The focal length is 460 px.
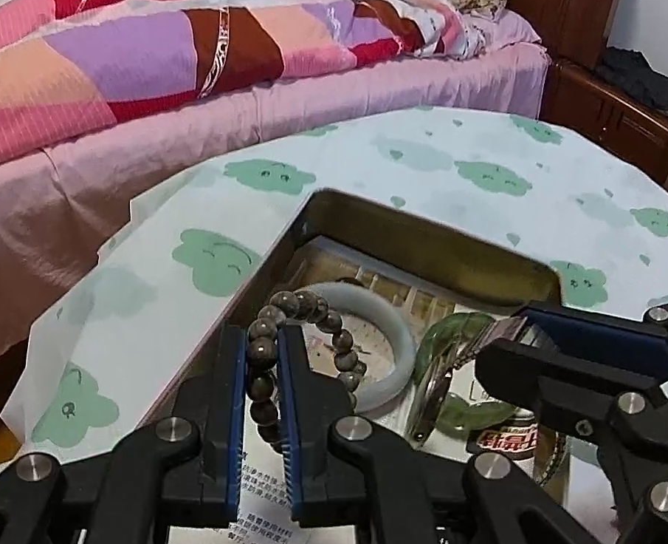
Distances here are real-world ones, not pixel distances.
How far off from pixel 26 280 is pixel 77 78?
0.329 meters

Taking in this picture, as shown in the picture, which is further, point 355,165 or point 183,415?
point 355,165

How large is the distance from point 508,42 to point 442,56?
396 millimetres

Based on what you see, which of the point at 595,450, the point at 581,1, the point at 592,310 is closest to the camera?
the point at 595,450

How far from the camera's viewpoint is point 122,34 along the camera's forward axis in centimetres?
62.5

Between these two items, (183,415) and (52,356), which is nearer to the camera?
(183,415)

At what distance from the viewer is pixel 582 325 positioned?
11.8 centimetres

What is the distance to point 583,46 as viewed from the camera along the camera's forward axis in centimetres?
126.4

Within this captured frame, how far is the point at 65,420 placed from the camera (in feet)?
0.538

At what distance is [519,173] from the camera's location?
37.4 centimetres

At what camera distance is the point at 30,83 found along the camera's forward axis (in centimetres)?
53.0

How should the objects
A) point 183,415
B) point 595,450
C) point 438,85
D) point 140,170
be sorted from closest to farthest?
point 183,415, point 595,450, point 140,170, point 438,85

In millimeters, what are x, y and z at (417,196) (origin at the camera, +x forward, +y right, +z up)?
(332, 63, 55)

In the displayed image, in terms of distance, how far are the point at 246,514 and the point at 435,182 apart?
0.899ft

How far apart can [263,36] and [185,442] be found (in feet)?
2.820

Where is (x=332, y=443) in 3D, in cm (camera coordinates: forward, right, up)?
(8.1, 0.1, -3.2)

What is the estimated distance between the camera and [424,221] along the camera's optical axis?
242 mm

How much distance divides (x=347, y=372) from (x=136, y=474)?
105 millimetres

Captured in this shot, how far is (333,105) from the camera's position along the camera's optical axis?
83.9cm

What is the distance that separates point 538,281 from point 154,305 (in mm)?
206

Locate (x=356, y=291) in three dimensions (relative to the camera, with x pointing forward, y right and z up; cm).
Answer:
(23.5, 1.2, -1.0)

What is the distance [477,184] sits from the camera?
35.4 cm

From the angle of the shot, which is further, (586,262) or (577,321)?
(586,262)
